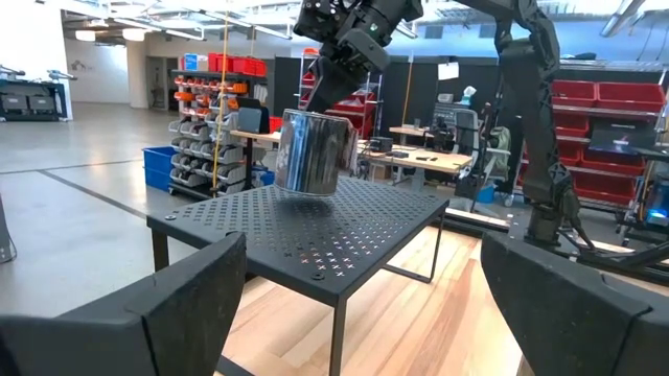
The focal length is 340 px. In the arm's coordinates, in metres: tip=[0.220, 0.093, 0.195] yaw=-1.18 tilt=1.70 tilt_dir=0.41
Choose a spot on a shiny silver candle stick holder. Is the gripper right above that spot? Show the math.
Shiny silver candle stick holder: at (315, 151)
Going straight down, the gripper lands: below the picture
Gap right in the picture ≈ -0.037 m
Gap up in the picture ≈ 0.282 m
Picture right, in the arm's axes = (cos(yaw), sin(yaw)) = (cos(-1.18), sin(-1.18)) = (0.381, -0.925)
Picture up, in the arm's axes = (-sin(yaw), cos(yaw)) = (0.925, 0.381)
Move = gap right · picture right + gap up · picture up = -0.037 · (0.381, -0.925) + 0.282 · (0.925, 0.381) = (0.247, 0.142) m
Goal = tip + move = (0.220, 0.093) + (0.247, 0.142) = (0.467, 0.235) m
Distance to move = √(0.247² + 0.142²) = 0.285 m
Lined up (within 0.02 m)? 0.285 ≥ 0.02, so no
